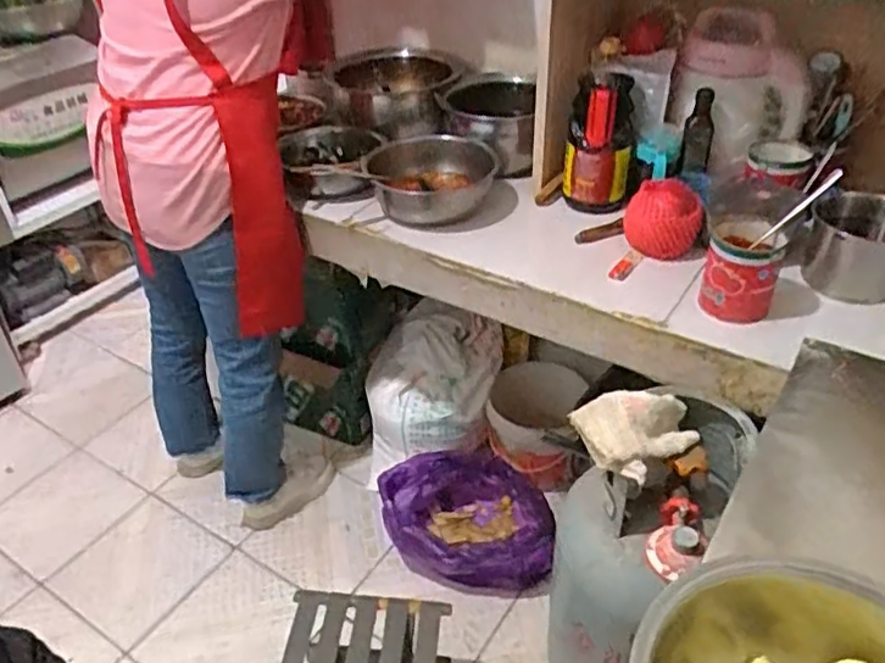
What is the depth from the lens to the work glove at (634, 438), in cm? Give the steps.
Edges: (591, 460), (685, 404)
True size across the view ≈ 14.4 cm
Size in pixels = √((685 − 591)² + (460 − 404)²) = 109 px
Focal length ≈ 730 px
Depth = focal length × true size / size in pixels = 730 × 14.4 / 109 = 96.4 cm
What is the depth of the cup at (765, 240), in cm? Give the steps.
Edges: (836, 169), (753, 323)
True size across the view ≈ 25.1 cm
Size in pixels = √((836 − 753)² + (323 − 169)²) = 175 px
Depth = focal length × true size / size in pixels = 730 × 25.1 / 175 = 104.7 cm
